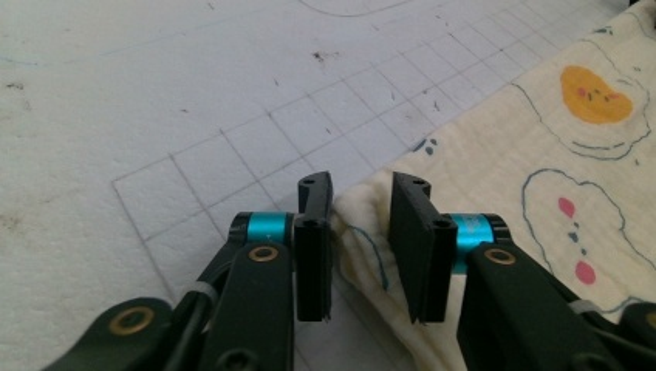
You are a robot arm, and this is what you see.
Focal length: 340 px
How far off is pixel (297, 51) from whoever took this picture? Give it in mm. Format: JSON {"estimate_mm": 155}
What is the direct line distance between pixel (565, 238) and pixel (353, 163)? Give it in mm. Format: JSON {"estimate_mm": 78}
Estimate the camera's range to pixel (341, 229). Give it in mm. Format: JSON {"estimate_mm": 94}
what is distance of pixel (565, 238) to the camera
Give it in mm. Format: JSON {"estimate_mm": 114}
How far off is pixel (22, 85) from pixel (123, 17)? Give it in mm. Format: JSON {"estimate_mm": 50}
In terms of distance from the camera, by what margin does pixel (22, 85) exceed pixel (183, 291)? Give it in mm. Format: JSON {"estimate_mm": 24}
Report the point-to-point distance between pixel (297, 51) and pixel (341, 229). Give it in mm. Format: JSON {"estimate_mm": 97}
